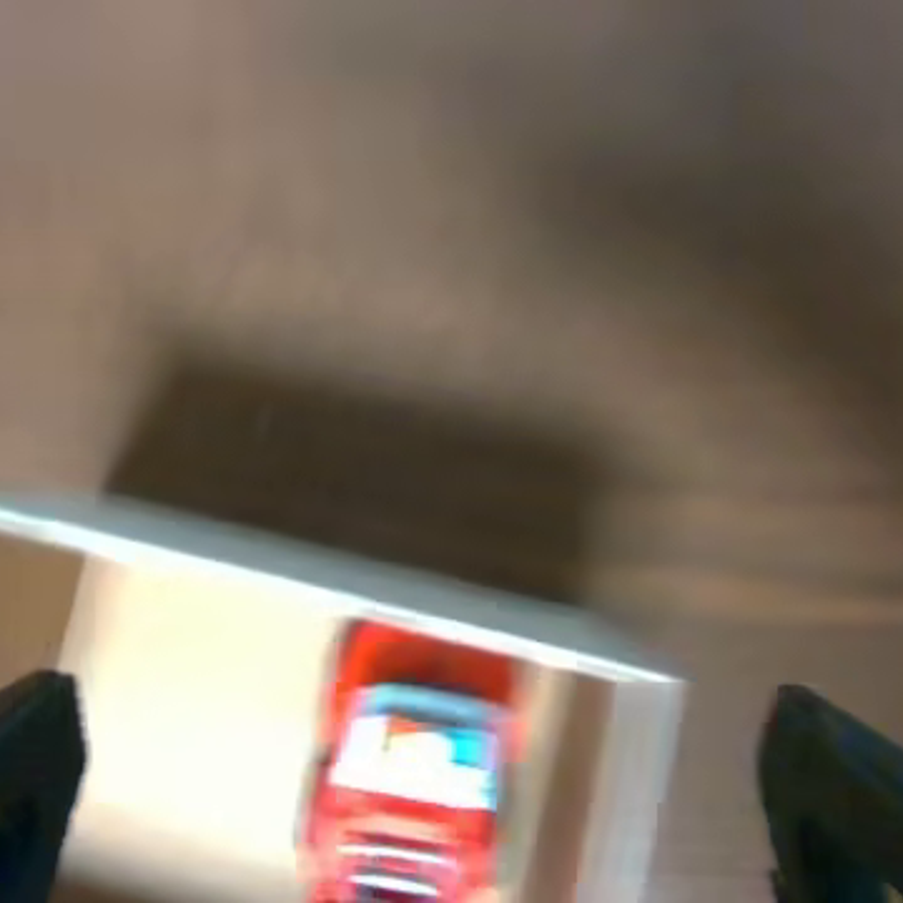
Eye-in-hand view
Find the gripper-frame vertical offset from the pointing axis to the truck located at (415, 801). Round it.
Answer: 0.11 meters down
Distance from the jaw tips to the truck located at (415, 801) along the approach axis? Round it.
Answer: 0.09 meters
